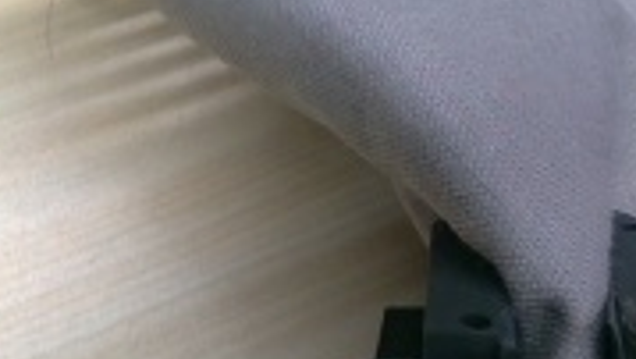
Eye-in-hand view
Figure out whether the surface at (x=282, y=179) or the surface at (x=492, y=275) is nearer the camera.
A) the surface at (x=492, y=275)
B) the surface at (x=282, y=179)
A) the surface at (x=492, y=275)

How much distance separates the camera from the surface at (x=133, y=5)?
A) 193 mm
B) 89 mm
C) 131 mm
D) 283 mm
A) 193 mm

Compare the surface at (x=129, y=147) with the surface at (x=353, y=76): which one is closer to the camera?
A) the surface at (x=353, y=76)
B) the surface at (x=129, y=147)
A) the surface at (x=353, y=76)

Work out how far the surface at (x=381, y=207) is from the camera's viewpoint.
A) 171 mm
B) 247 mm
A) 171 mm

If I'm looking through this camera, how far away is the surface at (x=193, y=275)?
A) 268 mm
B) 728 mm
C) 442 mm
D) 163 mm
D) 163 mm

